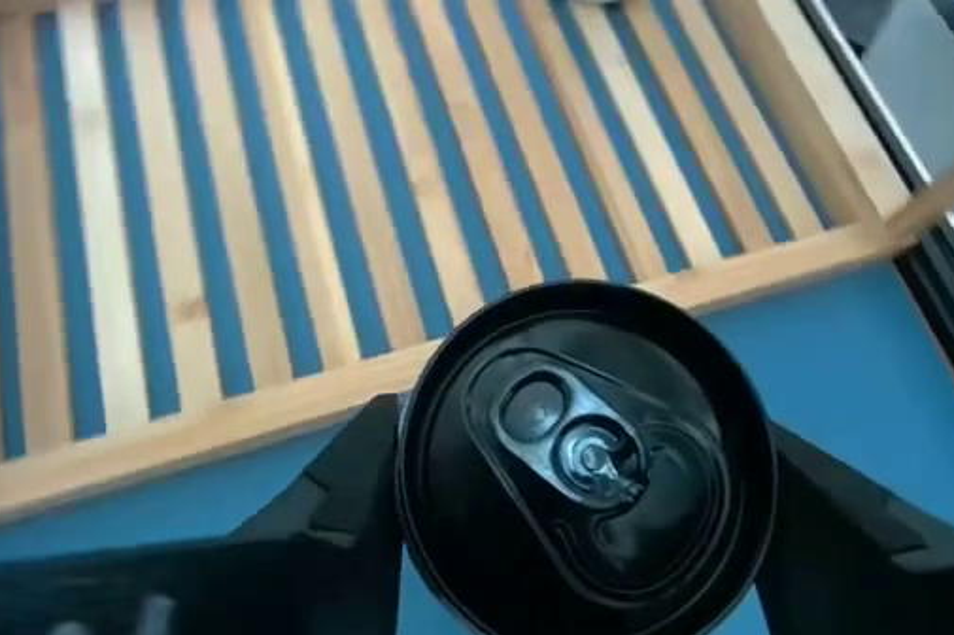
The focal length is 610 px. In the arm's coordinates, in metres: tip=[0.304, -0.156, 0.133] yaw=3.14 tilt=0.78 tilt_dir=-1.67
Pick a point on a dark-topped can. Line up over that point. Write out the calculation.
Dark-topped can: pixel (582, 445)
Going straight down, the gripper lands at: (599, 446)
Gap right in the image ~ -0.006 m
Gap up in the image ~ -0.004 m
Image right, in the arm's axes = (cos(yaw), sin(yaw)) = (cos(3.14), sin(3.14)) = (-1.000, 0.002)
Image up, in the arm's axes = (-sin(yaw), cos(yaw)) = (-0.002, -1.000)
Move = gap right * image right + gap up * image up = -0.006 * (-1.000, 0.002) + (-0.004) * (-0.002, -1.000) = (0.006, 0.004) m
New position = tip + move = (0.304, -0.156) + (0.006, 0.004) = (0.310, -0.152) m
Distance to move = sqrt(0.006**2 + 0.004**2) = 0.007 m
Lined up before moving (within 0.02 m)? 0.007 < 0.02, so yes
